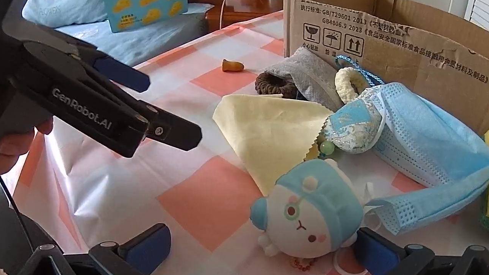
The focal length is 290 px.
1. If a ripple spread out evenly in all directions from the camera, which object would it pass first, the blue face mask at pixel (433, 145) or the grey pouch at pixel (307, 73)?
the blue face mask
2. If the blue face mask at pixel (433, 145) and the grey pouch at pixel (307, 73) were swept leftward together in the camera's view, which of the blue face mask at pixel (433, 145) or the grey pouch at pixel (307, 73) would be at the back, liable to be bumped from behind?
the blue face mask
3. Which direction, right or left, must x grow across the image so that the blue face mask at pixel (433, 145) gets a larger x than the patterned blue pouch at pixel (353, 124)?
right
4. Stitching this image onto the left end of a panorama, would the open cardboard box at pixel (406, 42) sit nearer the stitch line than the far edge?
yes
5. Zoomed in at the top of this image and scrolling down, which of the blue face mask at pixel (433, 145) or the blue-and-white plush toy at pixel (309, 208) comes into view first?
the blue face mask
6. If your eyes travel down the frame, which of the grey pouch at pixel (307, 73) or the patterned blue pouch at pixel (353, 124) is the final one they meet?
the patterned blue pouch
